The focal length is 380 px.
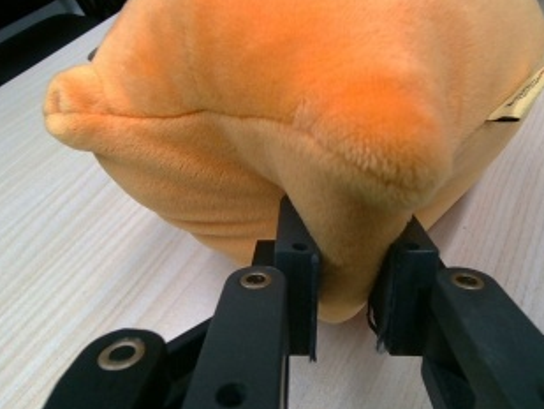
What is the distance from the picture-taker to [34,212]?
0.225m

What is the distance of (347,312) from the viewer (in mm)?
92

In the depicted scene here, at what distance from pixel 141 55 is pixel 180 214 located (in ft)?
0.143

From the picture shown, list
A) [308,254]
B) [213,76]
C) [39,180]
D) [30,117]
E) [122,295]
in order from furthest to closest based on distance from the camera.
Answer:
1. [30,117]
2. [39,180]
3. [122,295]
4. [213,76]
5. [308,254]

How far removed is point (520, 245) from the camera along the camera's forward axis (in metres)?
0.123

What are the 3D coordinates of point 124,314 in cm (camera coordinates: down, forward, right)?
(4.4, 15.7, -5.8)

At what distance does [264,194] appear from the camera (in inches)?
3.92

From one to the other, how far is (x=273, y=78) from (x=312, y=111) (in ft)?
0.045

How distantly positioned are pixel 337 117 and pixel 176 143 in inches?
2.05

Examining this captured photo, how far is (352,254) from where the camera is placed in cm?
7.9

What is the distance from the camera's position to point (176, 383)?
0.212 ft

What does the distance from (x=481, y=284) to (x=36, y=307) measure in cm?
18.0

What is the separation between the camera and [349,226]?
7.5cm

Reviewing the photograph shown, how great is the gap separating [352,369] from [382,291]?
47mm

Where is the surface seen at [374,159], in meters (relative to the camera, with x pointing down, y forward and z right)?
(-0.009, 0.073, 0.020)

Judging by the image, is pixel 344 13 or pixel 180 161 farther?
pixel 180 161

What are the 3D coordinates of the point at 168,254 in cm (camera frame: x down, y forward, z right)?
(2.2, 17.1, -4.5)

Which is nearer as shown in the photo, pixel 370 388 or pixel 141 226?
pixel 370 388

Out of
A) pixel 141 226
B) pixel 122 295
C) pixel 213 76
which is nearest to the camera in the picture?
pixel 213 76

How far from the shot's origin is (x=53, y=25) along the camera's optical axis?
131.6cm

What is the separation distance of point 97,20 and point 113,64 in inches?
53.80

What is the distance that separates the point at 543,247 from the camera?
0.393 feet

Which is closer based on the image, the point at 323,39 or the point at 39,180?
the point at 323,39
